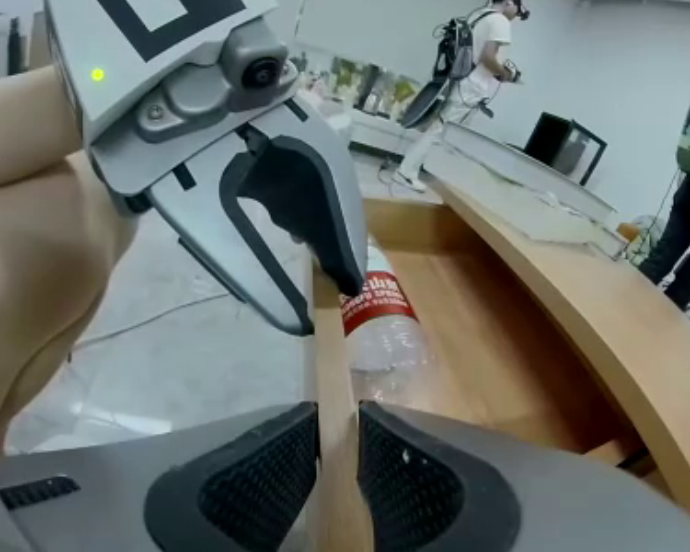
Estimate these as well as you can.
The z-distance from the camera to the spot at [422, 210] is 374 mm.
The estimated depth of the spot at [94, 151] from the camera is 83 mm.
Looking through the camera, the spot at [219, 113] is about 104 mm away.
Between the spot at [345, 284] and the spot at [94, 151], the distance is 140 mm.
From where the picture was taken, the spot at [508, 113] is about 2388 mm away.
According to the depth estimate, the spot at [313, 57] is 2224 mm from the camera.
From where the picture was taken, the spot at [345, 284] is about 163 mm away.
